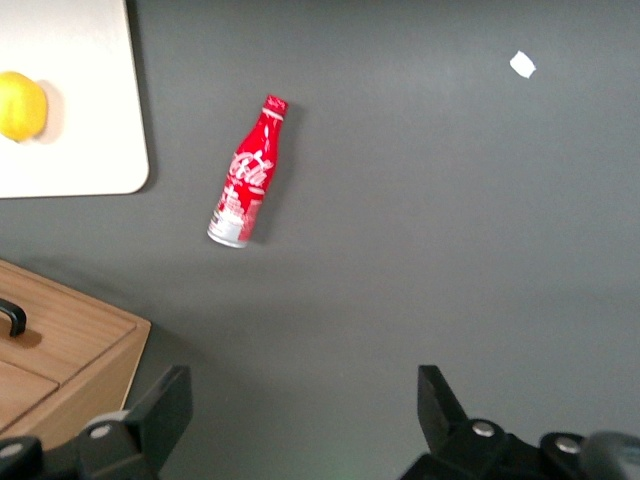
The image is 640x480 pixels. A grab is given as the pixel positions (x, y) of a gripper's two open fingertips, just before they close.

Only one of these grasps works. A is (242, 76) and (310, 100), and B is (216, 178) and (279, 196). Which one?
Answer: B

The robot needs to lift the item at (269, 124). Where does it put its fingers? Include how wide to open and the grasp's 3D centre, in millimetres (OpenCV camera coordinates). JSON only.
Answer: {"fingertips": [[227, 161], [279, 183]], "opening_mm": 71, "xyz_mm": [-89, -86, 483]}

